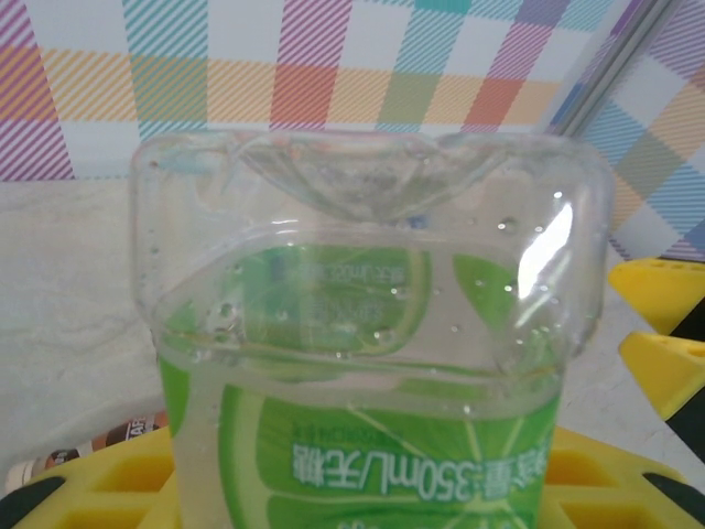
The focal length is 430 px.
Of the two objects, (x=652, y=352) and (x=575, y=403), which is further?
(x=575, y=403)

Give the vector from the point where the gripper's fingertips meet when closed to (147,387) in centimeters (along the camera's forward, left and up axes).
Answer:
(33.0, 19.6, -8.4)

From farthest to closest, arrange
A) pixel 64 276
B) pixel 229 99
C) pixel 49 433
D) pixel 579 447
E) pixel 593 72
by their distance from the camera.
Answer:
1. pixel 593 72
2. pixel 229 99
3. pixel 64 276
4. pixel 49 433
5. pixel 579 447

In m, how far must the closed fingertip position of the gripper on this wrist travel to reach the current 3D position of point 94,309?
0.458

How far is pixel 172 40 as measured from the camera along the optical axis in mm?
498

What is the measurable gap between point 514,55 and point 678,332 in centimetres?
55.2

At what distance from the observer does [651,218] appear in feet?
2.461

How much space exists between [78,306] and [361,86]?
1.542ft

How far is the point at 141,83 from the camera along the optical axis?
20.53 inches

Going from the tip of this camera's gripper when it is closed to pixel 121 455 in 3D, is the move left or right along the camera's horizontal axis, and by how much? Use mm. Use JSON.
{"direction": "left", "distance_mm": 36}

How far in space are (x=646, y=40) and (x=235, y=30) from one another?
26.35 inches

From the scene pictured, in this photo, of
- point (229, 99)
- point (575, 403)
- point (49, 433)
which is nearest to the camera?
point (49, 433)

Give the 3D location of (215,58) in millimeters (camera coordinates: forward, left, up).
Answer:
(531, 162, 256)

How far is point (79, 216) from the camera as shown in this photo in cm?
53.3

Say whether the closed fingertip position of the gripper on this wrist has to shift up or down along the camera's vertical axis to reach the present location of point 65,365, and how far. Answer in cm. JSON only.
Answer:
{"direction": "down", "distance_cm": 6.2}

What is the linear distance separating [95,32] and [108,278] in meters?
0.269

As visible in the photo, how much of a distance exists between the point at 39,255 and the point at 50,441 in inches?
8.64

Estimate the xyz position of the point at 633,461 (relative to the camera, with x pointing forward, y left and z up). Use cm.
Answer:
(6.6, -4.4, -3.0)

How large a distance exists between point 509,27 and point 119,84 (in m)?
0.550

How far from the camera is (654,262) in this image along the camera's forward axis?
0.976 ft

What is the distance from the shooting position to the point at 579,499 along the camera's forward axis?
5.6 cm

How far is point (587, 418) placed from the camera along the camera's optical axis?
525 mm

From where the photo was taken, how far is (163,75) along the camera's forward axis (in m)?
0.523

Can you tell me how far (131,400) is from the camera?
412mm

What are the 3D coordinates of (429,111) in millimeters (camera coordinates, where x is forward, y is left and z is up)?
(715, -137, 255)

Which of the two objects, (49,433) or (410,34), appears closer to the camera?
(49,433)

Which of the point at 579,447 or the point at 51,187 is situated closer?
the point at 579,447
